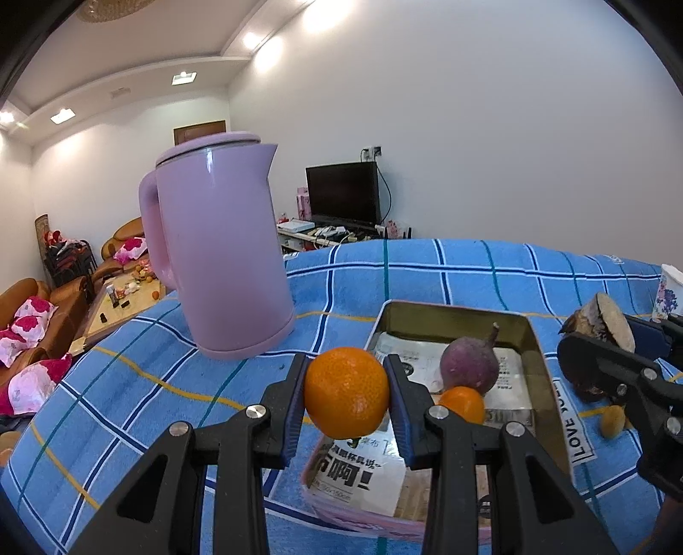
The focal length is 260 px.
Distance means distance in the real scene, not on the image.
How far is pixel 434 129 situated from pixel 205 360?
161.8 centimetres

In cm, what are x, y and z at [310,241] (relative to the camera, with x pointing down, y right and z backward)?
(-40.9, -26.4, -201.2)

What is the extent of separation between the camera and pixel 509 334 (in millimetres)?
226

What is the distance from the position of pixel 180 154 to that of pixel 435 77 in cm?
162.5

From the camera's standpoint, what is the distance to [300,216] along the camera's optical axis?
8.162 feet

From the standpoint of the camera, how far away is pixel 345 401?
0.089 metres

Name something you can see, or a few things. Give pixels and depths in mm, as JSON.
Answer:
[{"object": "tall lilac kettle", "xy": [222, 247], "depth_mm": 221}, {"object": "blue checked cloth", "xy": [469, 273], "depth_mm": 332}, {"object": "open tin tray", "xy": [452, 308], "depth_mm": 237}, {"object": "stem", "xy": [494, 333], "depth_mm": 183}, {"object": "small orange", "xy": [463, 403], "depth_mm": 153}]

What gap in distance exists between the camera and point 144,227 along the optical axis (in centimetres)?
25.3

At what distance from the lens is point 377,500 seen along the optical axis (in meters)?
0.124

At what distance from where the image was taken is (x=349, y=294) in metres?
0.343

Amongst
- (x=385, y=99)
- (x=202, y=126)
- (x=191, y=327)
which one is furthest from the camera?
(x=202, y=126)

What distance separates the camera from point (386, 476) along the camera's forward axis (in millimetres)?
140

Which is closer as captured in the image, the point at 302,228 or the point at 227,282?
the point at 227,282

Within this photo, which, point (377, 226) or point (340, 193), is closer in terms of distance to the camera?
point (377, 226)

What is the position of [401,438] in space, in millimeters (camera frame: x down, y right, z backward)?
(48, 19, -76)

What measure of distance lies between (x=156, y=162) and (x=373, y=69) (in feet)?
6.267

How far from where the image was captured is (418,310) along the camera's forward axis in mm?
252

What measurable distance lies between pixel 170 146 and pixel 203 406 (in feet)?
14.460
